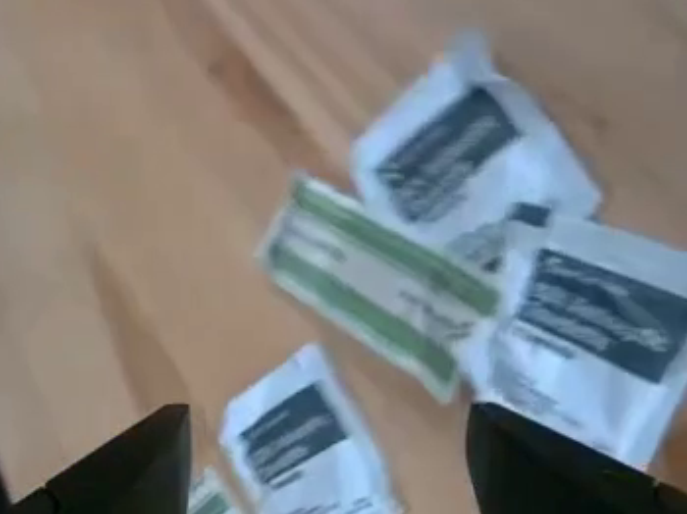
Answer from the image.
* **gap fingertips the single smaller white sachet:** 3.5in
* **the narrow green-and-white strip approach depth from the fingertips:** 2.9in
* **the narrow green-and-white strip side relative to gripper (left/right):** right
